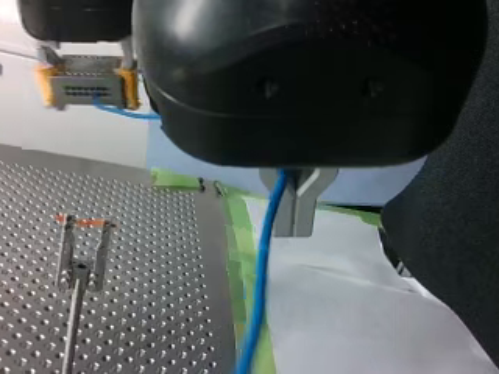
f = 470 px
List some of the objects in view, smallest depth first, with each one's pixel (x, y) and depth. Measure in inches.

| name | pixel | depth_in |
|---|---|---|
| metal forked tool | [74, 275] | 13.7 |
| white paper sheet | [336, 304] | 24.8 |
| green masking tape | [242, 250] | 26.3 |
| green masking tape | [161, 176] | 30.8 |
| green masking tape | [370, 218] | 35.9 |

